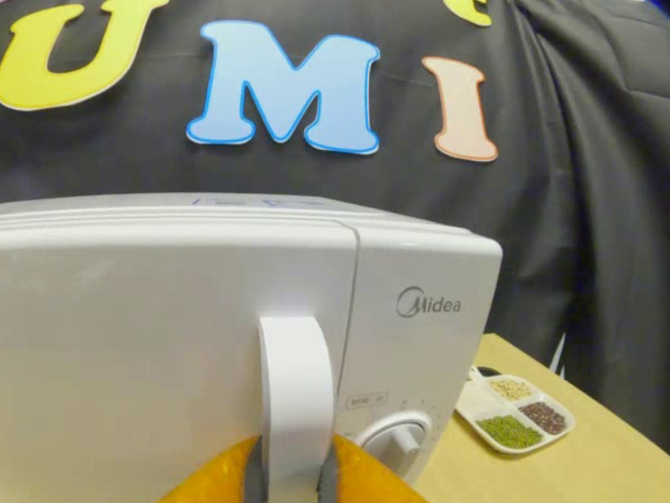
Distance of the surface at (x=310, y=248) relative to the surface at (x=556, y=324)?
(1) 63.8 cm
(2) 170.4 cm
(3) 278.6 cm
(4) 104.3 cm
4
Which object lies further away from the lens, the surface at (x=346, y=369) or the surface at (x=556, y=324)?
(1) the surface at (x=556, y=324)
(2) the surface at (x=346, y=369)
1
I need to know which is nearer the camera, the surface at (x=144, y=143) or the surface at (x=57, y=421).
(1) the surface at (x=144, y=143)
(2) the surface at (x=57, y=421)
2
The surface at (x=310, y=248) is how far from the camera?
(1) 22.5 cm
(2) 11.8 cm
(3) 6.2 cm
2
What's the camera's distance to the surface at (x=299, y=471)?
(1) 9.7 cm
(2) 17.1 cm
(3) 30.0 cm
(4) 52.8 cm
1
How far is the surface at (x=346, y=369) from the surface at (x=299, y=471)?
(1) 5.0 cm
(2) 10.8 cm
1
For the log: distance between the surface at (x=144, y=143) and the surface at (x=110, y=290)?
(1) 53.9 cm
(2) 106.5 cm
1
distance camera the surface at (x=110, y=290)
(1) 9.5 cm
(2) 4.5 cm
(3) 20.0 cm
1
